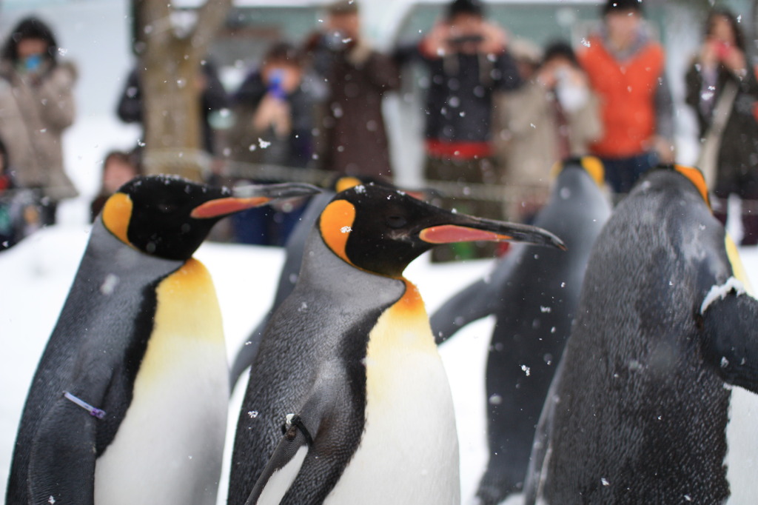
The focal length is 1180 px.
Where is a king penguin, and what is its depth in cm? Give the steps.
Location: (528, 320)
Edges: (480, 502), (577, 159)
Span in pixels = sqrt((577 - 480)^2 + (502 - 159)^2) = 356 px
True span ≈ 72.0 cm
Depth = focal length * true span / span in pixels = 1180 * 72.0 / 356 = 238.7 cm
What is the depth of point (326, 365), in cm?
165.4
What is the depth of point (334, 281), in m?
1.71
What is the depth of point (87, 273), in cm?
182.0
